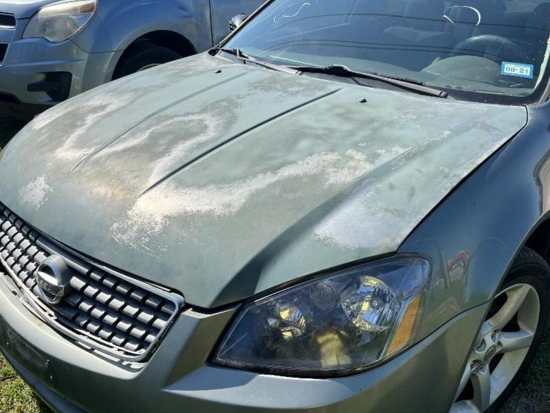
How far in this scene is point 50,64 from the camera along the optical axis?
13.5ft

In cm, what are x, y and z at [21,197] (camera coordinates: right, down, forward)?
(-81, -3, 190)

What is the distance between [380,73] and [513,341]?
118 centimetres

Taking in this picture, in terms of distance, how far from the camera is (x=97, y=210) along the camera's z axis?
168 cm

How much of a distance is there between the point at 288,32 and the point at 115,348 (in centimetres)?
190

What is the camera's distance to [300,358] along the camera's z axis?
4.58 ft

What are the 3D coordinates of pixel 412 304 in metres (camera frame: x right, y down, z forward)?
(0.35, 0.25, 1.45)

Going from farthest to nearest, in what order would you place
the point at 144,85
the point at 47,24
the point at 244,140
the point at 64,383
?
the point at 47,24 > the point at 144,85 > the point at 244,140 > the point at 64,383

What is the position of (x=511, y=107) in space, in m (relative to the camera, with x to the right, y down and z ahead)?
(0.85, -0.36, 2.08)

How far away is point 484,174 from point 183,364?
3.34ft

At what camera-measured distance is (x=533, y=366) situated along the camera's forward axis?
2.36 m

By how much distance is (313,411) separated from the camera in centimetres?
133

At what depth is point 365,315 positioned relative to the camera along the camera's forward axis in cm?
142

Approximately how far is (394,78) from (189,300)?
4.56 feet

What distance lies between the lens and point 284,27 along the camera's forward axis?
9.64ft

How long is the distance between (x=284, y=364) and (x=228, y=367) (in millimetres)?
133

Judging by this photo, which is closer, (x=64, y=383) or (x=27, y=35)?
(x=64, y=383)

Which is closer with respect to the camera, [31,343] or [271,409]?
[271,409]

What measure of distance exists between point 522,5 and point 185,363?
6.77 feet

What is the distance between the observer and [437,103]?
2.15 m

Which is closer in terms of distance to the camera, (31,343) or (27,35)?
(31,343)

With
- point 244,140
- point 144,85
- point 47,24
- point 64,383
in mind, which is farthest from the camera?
point 47,24

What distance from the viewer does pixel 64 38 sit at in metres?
4.11
